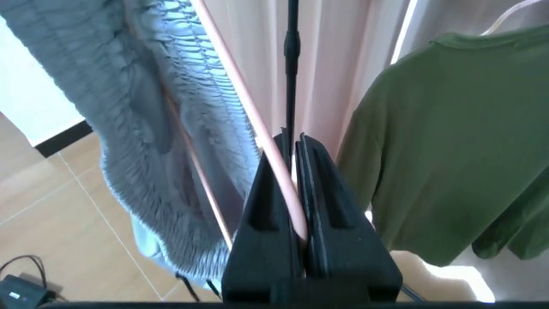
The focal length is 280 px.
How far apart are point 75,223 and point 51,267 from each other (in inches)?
7.99

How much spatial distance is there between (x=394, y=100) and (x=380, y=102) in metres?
0.02

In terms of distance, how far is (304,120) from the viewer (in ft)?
3.43

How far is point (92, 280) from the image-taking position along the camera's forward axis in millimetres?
1163

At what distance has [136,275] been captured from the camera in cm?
115.2

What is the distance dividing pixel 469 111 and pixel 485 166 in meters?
0.11

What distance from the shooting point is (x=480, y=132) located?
36.7cm

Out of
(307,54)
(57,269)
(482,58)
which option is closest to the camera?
(482,58)

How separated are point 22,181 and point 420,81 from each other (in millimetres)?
1983

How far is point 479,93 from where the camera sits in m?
0.33

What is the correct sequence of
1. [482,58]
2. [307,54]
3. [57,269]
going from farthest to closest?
[57,269] → [307,54] → [482,58]

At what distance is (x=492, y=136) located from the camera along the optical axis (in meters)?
0.37

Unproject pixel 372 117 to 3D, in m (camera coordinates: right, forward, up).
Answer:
(0.126, 0.355, 0.048)

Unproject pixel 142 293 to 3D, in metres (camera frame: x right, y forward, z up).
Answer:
(-0.513, 1.099, -0.547)

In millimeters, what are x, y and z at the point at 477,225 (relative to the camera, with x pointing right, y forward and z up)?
(369, 502, -126)

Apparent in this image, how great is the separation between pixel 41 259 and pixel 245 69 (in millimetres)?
1236

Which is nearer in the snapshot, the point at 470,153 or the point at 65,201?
the point at 470,153

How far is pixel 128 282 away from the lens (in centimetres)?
113.6

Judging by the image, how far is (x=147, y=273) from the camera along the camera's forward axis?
3.778ft

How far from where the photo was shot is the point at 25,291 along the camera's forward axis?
1.12m

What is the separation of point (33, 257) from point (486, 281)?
6.038ft

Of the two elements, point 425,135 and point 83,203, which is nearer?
point 425,135

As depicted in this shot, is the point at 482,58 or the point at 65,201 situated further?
the point at 65,201
